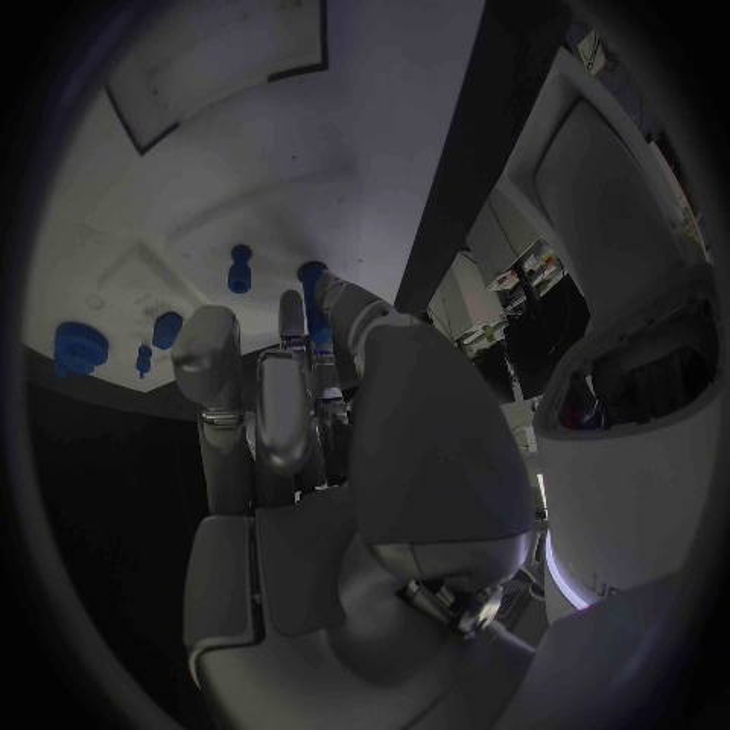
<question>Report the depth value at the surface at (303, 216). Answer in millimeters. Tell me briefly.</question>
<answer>Measured from the camera, the surface at (303, 216) is 97 mm away.</answer>
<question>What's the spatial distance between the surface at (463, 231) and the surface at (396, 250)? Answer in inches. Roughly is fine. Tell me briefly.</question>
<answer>The surface at (396, 250) lies at a distance from the surface at (463, 231) of about 3 in.</answer>
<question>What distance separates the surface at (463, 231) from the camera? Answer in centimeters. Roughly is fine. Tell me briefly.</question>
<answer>The surface at (463, 231) is at a depth of 16 cm.</answer>
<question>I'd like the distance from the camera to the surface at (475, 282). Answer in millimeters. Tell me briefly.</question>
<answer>The surface at (475, 282) has a depth from the camera of 1442 mm.</answer>
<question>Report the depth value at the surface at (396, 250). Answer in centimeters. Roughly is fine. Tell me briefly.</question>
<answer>The depth of the surface at (396, 250) is 15 cm.</answer>
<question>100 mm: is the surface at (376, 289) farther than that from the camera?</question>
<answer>Yes</answer>
